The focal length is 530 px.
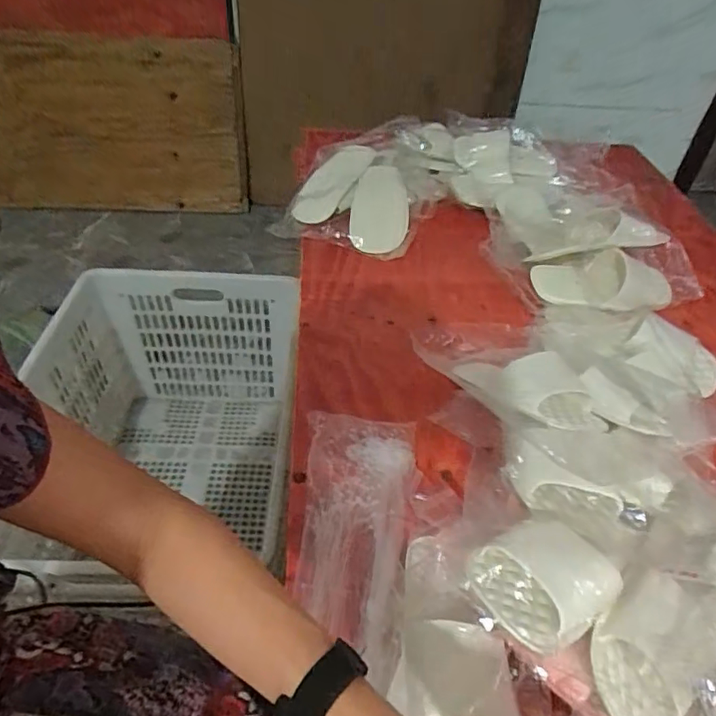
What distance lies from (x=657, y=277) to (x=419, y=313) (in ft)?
1.358

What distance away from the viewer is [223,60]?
190.2cm

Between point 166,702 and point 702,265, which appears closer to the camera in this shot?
point 166,702

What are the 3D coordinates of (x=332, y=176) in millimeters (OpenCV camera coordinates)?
(-53, -374, 1104)

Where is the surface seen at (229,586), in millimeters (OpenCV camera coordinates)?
(-79, 142, 331)

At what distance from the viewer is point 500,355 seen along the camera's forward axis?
2.272 ft

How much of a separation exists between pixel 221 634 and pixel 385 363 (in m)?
0.518

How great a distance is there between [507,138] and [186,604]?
1.037 m

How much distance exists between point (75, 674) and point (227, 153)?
6.695ft

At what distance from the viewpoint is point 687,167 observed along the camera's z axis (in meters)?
2.224

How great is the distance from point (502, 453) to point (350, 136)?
892 mm

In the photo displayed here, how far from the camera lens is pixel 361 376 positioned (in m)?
0.800

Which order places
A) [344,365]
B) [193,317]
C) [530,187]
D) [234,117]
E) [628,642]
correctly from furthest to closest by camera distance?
[234,117]
[193,317]
[530,187]
[344,365]
[628,642]

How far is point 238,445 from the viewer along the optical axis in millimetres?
1326

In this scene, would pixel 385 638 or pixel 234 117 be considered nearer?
pixel 385 638

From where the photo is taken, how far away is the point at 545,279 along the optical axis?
0.901 m

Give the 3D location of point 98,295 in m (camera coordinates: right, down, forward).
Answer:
(-0.581, -0.139, 1.195)

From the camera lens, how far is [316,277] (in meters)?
1.005

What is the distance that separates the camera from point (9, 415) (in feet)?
0.860

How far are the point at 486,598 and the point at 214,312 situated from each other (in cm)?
96.7

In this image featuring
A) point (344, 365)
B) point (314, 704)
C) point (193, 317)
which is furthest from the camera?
point (193, 317)

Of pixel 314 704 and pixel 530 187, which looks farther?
pixel 530 187

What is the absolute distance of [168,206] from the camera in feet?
6.975
